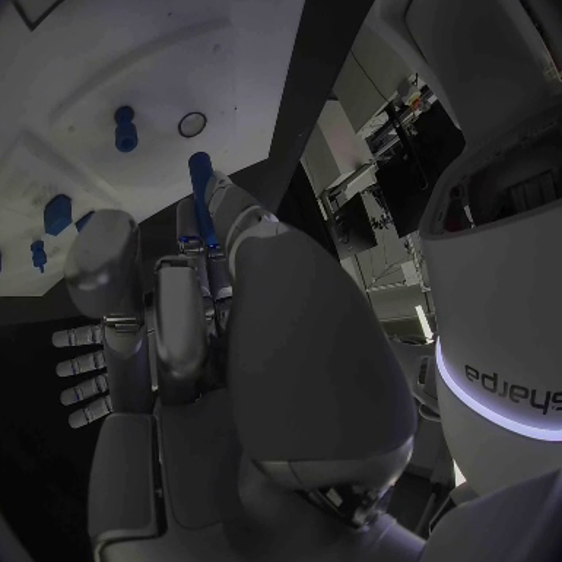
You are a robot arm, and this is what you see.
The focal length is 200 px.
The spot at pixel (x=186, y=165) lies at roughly 16 cm from the camera.
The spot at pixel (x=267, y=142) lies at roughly 20 cm from the camera.
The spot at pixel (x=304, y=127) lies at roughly 22 cm from the camera.
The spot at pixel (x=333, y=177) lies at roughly 126 cm from the camera.
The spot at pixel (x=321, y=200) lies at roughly 138 cm from the camera.
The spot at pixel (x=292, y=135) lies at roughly 22 cm from the camera.
